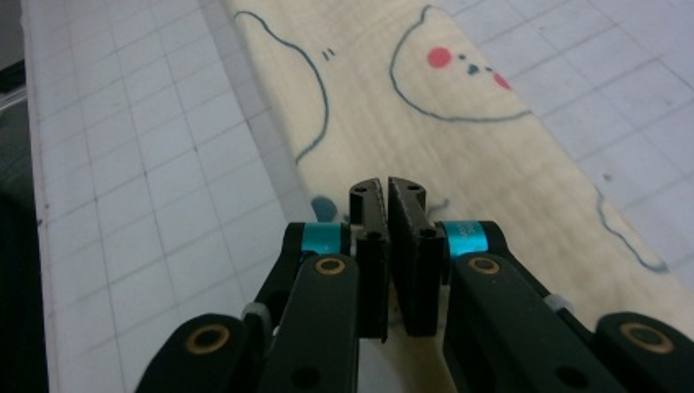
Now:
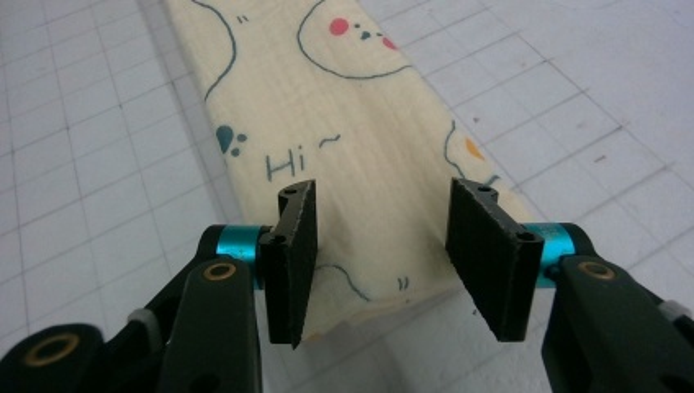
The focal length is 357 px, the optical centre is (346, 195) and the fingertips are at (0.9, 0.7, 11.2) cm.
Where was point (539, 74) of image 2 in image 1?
[689, 116]
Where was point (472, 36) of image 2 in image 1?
[598, 64]
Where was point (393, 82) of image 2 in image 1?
[512, 130]
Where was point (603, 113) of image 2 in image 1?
out of view
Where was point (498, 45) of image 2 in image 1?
[633, 75]
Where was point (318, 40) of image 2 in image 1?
[414, 73]
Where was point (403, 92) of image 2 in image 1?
[527, 143]
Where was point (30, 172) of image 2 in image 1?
[113, 223]
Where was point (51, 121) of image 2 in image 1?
[129, 166]
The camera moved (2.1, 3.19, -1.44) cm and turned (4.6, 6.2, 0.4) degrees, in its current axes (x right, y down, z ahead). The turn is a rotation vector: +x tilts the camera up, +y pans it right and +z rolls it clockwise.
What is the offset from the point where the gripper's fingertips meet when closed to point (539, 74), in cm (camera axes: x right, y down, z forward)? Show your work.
Same point in image 1: (689, 116)
Lens distortion: small
Without the rotation = (689, 116) rotated by (-4.6, -6.2, -0.4) degrees = (617, 149)
Shift in x = 617 - 539 = 78 px
Pixels from centre = 617 - 346 = 271 px
Depth = (focal length * move right - pixels from centre * move ahead) / shift = (357 * 2.1 - 271 * (-1.44)) / 78 = (749.7 - (-390.24)) / 78 = 1139.94 / 78 = 14.6 cm
Right of the camera = (x - centre x) * depth / focal length = (539 - 346) * 14.6 / 357 = 7.9 cm
Down from the camera = (y - centre y) * depth / focal length = (74 - 195) * 14.6 / 357 = -4.9 cm
From the fingertips = (right, down, depth) - fingertips = (7.9, -4.9, 14.6) - (0.9, 0.7, 11.2) = (7.0, -5.6, 3.4) cm
Between the fingers? no
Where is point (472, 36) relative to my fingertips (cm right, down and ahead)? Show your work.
Same point in image 1: (598, 64)
Lens distortion: small
Without the rotation = (598, 64) rotated by (-4.6, -6.2, -0.4) degrees = (538, 101)
Shift in x = 538 - 472 = 66 px
Pixels from centre = 538 - 346 = 192 px
Depth = (focal length * move right - pixels from centre * move ahead) / shift = (357 * 2.1 - 192 * (-1.44)) / 66 = (749.7 - (-276.48)) / 66 = 1026.18 / 66 = 15.5 cm
Right of the camera = (x - centre x) * depth / focal length = (472 - 346) * 15.5 / 357 = 5.5 cm
Down from the camera = (y - centre y) * depth / focal length = (36 - 195) * 15.5 / 357 = -6.9 cm
From the fingertips = (right, down, depth) - fingertips = (5.5, -6.9, 15.5) - (0.9, 0.7, 11.2) = (4.6, -7.6, 4.3) cm
Between the fingers? no
